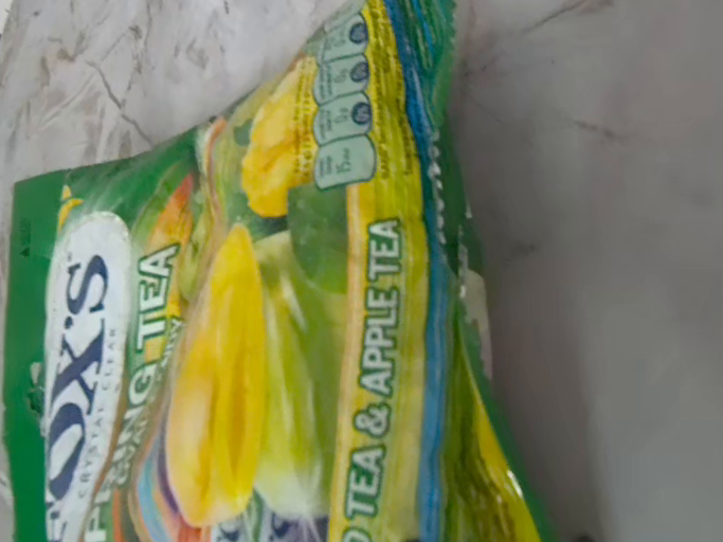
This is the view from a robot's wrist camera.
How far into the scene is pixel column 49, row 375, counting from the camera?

About 8.2 inches.

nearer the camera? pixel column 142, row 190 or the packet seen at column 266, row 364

The packet seen at column 266, row 364.

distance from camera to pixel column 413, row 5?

About 5.3 inches.

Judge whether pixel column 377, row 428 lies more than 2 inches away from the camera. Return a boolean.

True

